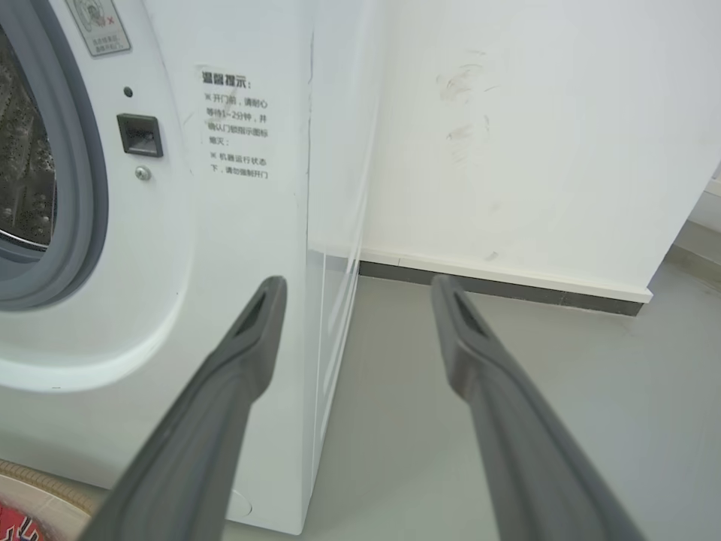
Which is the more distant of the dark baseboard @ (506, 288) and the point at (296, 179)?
dark baseboard @ (506, 288)
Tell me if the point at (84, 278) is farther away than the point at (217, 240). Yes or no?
yes
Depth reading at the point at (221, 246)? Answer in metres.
0.217
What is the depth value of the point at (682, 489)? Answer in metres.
0.561
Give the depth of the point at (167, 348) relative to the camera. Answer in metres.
0.275
